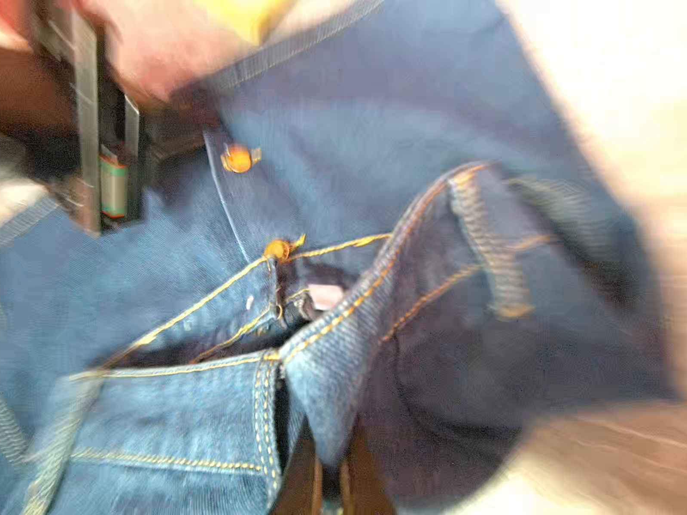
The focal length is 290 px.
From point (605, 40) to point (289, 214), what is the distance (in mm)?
236

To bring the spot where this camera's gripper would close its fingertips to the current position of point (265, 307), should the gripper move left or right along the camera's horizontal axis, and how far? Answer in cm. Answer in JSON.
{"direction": "left", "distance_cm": 4.0}

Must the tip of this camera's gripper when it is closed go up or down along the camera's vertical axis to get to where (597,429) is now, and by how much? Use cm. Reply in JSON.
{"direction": "down", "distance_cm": 2.9}

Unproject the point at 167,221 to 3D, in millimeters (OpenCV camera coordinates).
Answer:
(-125, -24, 195)

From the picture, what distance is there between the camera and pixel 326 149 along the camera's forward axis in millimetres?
186

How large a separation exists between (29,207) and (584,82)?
0.446 m

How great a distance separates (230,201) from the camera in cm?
18.4

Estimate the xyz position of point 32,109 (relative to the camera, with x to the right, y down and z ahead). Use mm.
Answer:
(-127, -56, 108)

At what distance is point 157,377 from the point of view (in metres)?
0.154

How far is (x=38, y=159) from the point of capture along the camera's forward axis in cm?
11.7

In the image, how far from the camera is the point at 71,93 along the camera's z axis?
0.397 feet

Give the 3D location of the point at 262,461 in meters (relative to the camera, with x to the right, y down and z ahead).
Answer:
(-0.034, 0.079, 0.119)

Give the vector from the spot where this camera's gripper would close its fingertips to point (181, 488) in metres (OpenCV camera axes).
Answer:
(-0.067, 0.047, 0.030)

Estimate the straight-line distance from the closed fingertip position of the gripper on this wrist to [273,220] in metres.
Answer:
0.117

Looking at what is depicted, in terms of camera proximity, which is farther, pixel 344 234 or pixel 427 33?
pixel 427 33

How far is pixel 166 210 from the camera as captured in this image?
197 millimetres

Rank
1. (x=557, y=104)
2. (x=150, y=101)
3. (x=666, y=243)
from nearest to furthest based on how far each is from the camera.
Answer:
(x=150, y=101), (x=666, y=243), (x=557, y=104)

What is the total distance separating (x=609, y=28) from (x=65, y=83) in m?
0.323

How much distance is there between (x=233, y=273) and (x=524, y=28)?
0.838ft

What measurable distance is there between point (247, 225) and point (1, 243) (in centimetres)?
25.0

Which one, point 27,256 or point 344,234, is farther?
point 27,256

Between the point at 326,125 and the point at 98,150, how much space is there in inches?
5.03

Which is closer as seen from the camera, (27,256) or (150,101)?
(150,101)

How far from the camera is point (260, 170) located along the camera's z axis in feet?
0.633

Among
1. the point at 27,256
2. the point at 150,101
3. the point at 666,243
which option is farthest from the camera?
the point at 27,256

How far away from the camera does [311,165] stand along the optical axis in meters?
0.183

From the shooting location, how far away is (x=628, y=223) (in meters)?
0.162
